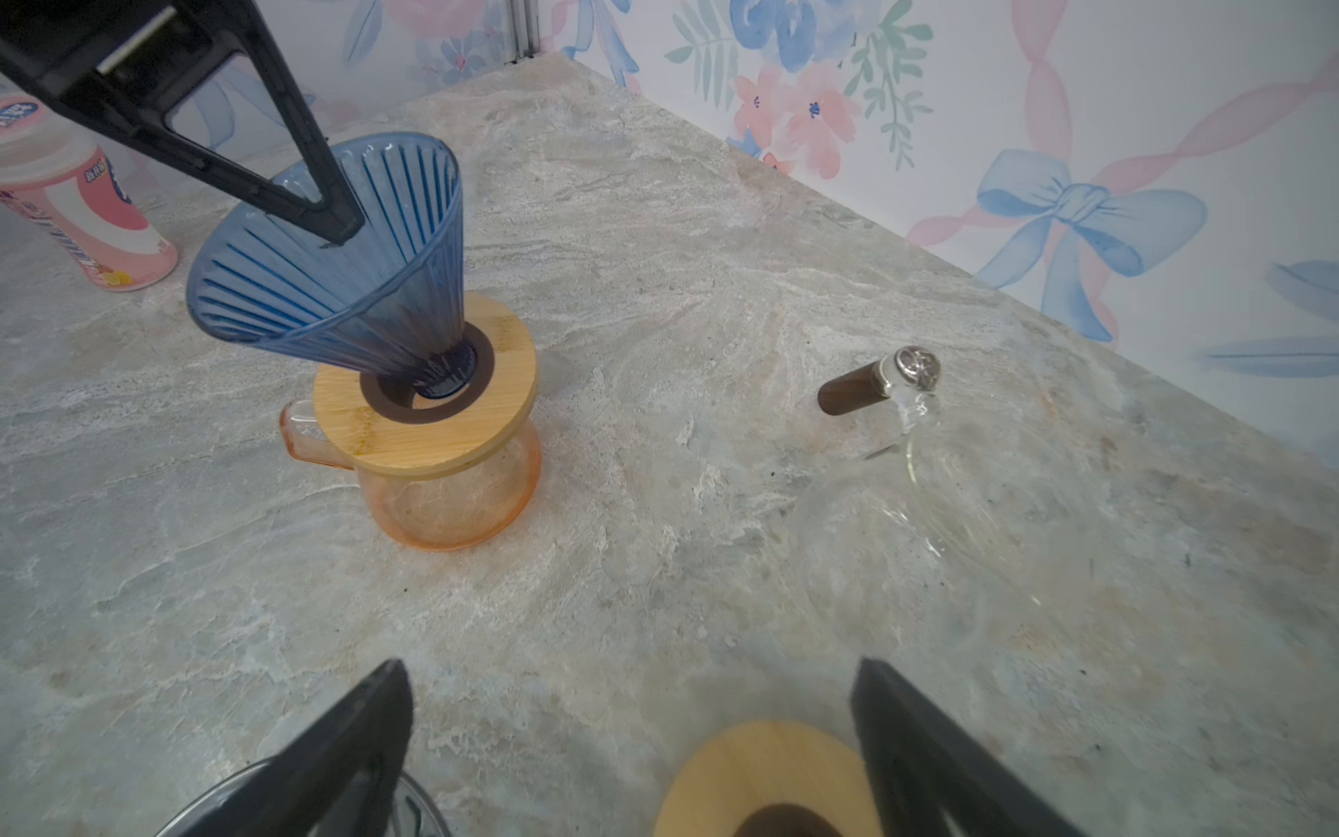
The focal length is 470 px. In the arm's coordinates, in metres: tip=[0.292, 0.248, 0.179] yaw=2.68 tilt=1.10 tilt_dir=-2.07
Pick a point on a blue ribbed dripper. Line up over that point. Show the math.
Blue ribbed dripper: at (379, 333)
Going straight down, the gripper lands at: (606, 744)
Offset right in the image ≈ -0.087 m
Offset up in the image ≈ 0.108 m
Image right, in the arm's axes = (cos(yaw), sin(yaw)) = (cos(2.68), sin(2.68)) = (-0.895, 0.445)
Image up, in the arm's axes = (-sin(yaw), cos(yaw)) = (-0.445, -0.895)
Move = offset right * image right + offset up * image up = -0.087 * (-0.895, 0.445) + 0.108 * (-0.445, -0.895) = (0.030, -0.135) m
Goal = tip + move = (0.292, 0.248) + (0.030, -0.135) = (0.322, 0.113) m
Distance to move = sqrt(0.030^2 + (-0.135)^2) = 0.138 m
Lined up before the move (within 0.02 m)? 0.138 >= 0.02, so no
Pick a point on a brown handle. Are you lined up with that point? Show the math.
Brown handle: at (853, 390)
Going straight down, the gripper lands at: (606, 744)
Offset right in the image ≈ 0.136 m
Offset up in the image ≈ 0.156 m
Image right, in the arm's axes = (cos(yaw), sin(yaw)) = (cos(2.68), sin(2.68)) = (-0.895, 0.445)
Image up, in the arm's axes = (-sin(yaw), cos(yaw)) = (-0.445, -0.895)
Move = offset right * image right + offset up * image up = 0.136 * (-0.895, 0.445) + 0.156 * (-0.445, -0.895) = (-0.191, -0.079) m
Goal = tip + move = (0.292, 0.248) + (-0.191, -0.079) = (0.101, 0.169) m
Distance to move = sqrt((-0.191)^2 + (-0.079)^2) = 0.207 m
Lined up (within 0.02 m)? 0.207 >= 0.02, so no
